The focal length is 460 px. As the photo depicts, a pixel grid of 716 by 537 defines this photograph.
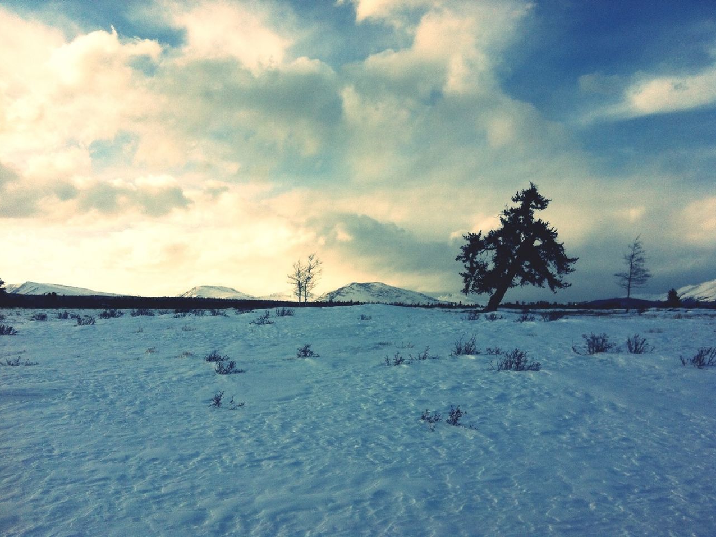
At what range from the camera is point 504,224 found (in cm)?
2614

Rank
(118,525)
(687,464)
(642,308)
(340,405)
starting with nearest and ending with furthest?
(118,525), (687,464), (340,405), (642,308)

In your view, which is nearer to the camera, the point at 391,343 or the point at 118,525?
the point at 118,525

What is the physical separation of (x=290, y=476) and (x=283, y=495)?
0.41 meters

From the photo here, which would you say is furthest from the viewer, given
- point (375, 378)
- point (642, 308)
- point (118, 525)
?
point (642, 308)

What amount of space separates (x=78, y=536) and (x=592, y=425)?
5.37 meters

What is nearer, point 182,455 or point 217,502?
point 217,502

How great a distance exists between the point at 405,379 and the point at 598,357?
4369mm

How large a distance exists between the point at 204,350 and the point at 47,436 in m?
5.58

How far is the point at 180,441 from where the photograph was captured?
16.2ft

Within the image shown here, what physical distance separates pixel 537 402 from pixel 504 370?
5.57ft

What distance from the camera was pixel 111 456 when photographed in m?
4.46

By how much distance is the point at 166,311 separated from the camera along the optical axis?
72.7 ft

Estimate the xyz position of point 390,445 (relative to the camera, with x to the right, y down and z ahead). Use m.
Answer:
(0.34, 1.89, 4.90)

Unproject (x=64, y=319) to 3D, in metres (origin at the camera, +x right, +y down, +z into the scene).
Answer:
(-11.02, 1.93, 17.27)

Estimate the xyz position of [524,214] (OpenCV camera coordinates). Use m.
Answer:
(9.42, -3.06, 25.99)

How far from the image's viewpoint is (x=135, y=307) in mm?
24187

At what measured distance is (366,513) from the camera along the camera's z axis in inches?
135

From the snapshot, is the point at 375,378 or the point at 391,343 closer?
the point at 375,378

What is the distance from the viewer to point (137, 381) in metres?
7.61

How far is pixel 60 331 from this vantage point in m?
13.5

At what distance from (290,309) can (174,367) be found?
31.4 feet

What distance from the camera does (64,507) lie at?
11.3 ft
